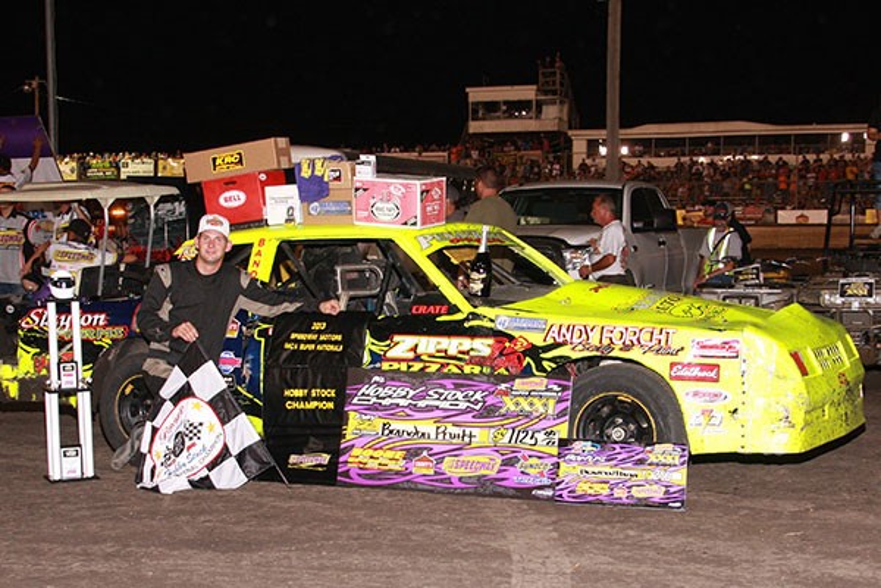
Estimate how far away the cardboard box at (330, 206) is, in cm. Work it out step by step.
Edges: (301, 205), (353, 205)
Real span ≈ 33.9 cm
Span in the image = 353 − 301 = 52 px
Focal length ≈ 1160 px
Depth = focal length × real span / span in the image = 1160 × 33.9 / 52 = 756.2 cm
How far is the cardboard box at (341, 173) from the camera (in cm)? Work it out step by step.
Edges: (341, 161), (341, 188)
Real span ≈ 18.0 cm
Span in the image = 188 − 161 = 27 px
Depth = focal length × real span / span in the image = 1160 × 18.0 / 27 = 773.3 cm
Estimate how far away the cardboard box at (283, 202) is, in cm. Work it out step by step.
Edges: (283, 184), (283, 224)
Real span ≈ 26.8 cm
Span in the image = 224 − 184 = 40 px
Depth = focal length × real span / span in the image = 1160 × 26.8 / 40 = 777.2 cm
